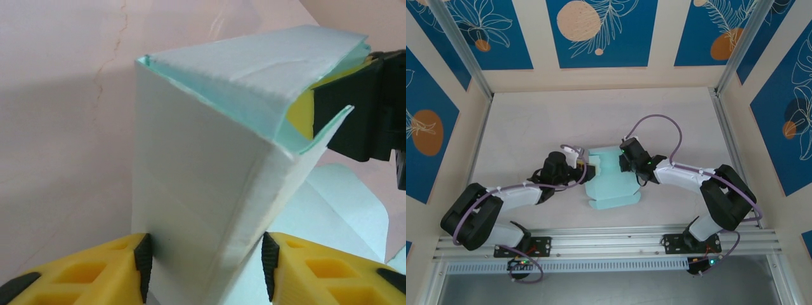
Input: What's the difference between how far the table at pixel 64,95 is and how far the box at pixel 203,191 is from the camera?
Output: Relative to the box at pixel 203,191, the table at pixel 64,95 is further back by 0.118 meters.
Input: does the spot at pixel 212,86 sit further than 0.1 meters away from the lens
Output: No.
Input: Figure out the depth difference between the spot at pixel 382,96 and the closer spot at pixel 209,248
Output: Taking the spot at pixel 209,248 as the reference, the spot at pixel 382,96 is farther away by 0.068 meters.
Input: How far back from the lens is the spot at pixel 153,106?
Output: The photo places the spot at pixel 153,106 at a depth of 0.068 meters.
